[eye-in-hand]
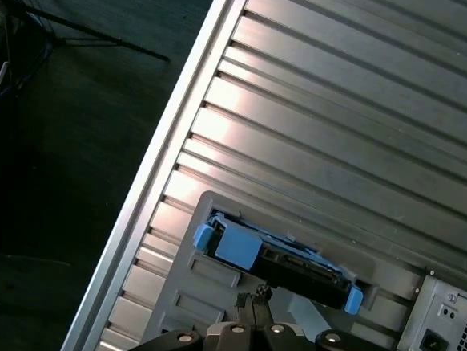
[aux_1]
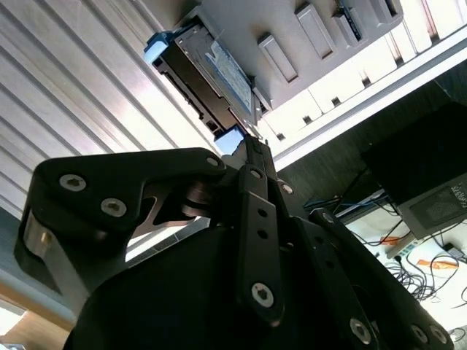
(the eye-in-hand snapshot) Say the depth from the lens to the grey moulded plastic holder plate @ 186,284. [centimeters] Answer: 35.0 centimetres
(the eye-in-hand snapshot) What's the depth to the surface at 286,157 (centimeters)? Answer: 36.7 centimetres
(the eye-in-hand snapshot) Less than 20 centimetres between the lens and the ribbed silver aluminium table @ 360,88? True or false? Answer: False
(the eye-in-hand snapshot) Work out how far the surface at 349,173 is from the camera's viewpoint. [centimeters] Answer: 36.7 centimetres
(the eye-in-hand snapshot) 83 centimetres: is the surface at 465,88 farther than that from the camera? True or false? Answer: False
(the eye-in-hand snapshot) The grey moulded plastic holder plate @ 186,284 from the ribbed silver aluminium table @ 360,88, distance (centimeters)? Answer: 30.0 centimetres
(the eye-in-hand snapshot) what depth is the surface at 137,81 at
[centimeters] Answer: 115.7 centimetres
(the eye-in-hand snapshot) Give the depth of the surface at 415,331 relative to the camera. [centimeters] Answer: 34.7 centimetres
